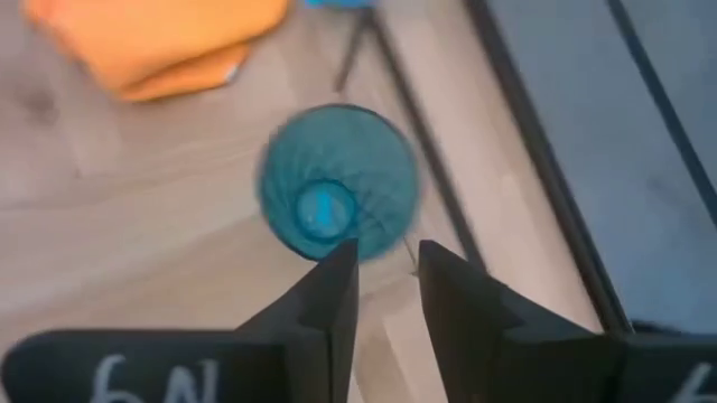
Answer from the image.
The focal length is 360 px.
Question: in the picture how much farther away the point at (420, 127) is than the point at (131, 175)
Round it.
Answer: 4in

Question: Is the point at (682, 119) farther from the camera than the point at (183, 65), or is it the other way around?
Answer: The point at (682, 119)

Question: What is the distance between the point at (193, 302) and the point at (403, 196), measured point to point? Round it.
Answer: 9in

